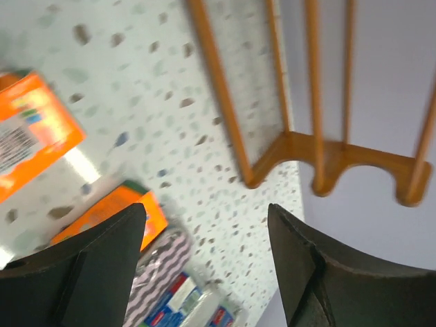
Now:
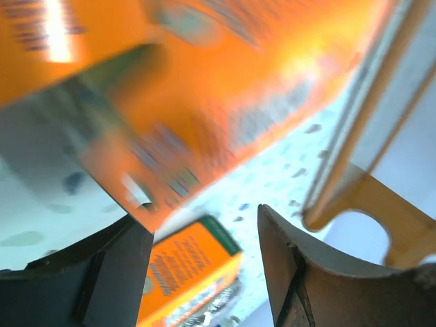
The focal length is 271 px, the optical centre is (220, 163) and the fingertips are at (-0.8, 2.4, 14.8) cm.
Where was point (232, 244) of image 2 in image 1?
[145, 189]
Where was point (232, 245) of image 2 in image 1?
[145, 189]
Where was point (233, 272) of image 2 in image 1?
[156, 210]
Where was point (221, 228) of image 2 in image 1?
[137, 184]
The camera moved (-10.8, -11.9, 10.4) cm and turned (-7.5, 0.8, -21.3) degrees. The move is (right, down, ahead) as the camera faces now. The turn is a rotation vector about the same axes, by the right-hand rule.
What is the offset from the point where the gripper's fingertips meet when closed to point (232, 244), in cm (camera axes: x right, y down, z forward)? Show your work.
Same point in image 1: (145, 189)
Lens distortion: small
Corrected for the turn = (145, 189) rotated by (7.5, -0.8, 21.3) degrees = (143, 124)
Parallax in y = 124 - 244 = -120 px
Pixels from centre = 124 - 163 = -39 px
Depth = (focal length * move down - pixels from centre * move ahead) / parallax = (271 * (-11.9) - (-39) * 10.4) / (-120) = (-3224.9 - (-405.6)) / (-120) = -2819.3 / (-120) = 23.5 cm
Right of the camera = (x - centre x) * depth / focal length = (232 - 220) * 23.5 / 271 = 1.0 cm
Down from the camera = (y - centre y) * depth / focal length = (244 - 163) * 23.5 / 271 = 7.0 cm
Offset = (right, down, depth) - fingertips = (1.0, 7.0, 23.5) - (-0.8, 2.4, 14.8) = (1.8, 4.6, 8.7) cm
Would the fingertips close on that exact spot? no
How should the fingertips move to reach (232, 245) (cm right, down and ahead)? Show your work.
Same point in image 1: (145, 189)
Lens distortion: small
Corrected for the turn = (145, 189) rotated by (7.5, -0.8, 21.3) degrees = (143, 124)
Parallax in y = 124 - 245 = -121 px
Pixels from centre = 124 - 163 = -39 px
Depth = (focal length * move down - pixels from centre * move ahead) / parallax = (271 * (-11.9) - (-39) * 10.4) / (-121) = (-3224.9 - (-405.6)) / (-121) = -2819.3 / (-121) = 23.3 cm
Right of the camera = (x - centre x) * depth / focal length = (232 - 220) * 23.3 / 271 = 1.0 cm
Down from the camera = (y - centre y) * depth / focal length = (245 - 163) * 23.3 / 271 = 7.1 cm
Offset = (right, down, depth) - fingertips = (1.0, 7.1, 23.3) - (-0.8, 2.4, 14.8) = (1.8, 4.7, 8.5) cm
Would the fingertips close on that exact spot? no
